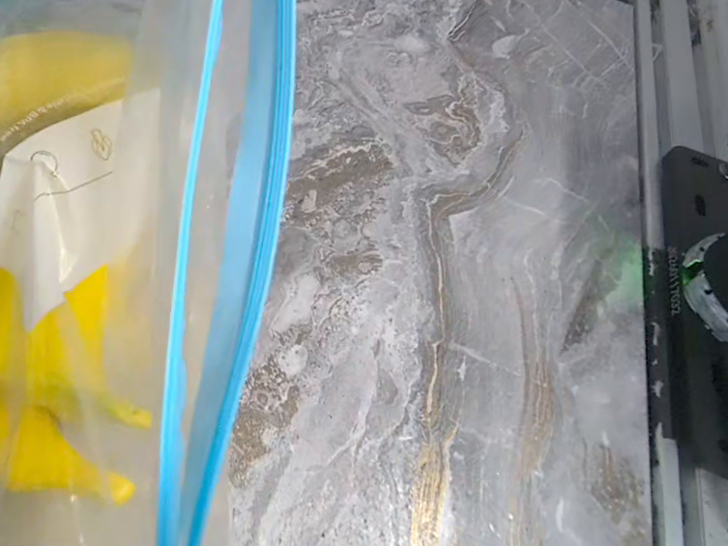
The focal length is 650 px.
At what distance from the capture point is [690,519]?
37.8cm

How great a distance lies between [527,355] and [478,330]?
0.03m

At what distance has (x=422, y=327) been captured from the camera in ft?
1.21

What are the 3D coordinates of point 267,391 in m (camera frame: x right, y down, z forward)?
(-0.048, 0.053, 0.317)

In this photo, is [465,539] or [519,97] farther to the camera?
[519,97]

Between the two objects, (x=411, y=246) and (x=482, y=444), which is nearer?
(x=482, y=444)

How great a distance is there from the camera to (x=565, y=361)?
39.4 centimetres

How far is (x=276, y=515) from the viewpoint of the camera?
0.29m

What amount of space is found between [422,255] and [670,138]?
22.2cm

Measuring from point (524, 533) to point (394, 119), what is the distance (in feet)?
0.75

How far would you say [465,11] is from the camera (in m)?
0.51

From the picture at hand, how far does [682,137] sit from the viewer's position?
52.3 cm

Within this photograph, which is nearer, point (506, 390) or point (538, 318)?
point (506, 390)

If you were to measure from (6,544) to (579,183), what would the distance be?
38.5 cm

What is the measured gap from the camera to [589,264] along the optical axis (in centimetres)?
43.6

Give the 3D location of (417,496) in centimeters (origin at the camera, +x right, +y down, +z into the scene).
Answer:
(1.9, 9.4, 32.6)

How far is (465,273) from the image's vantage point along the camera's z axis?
0.40 metres

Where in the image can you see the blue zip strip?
(275, 129)
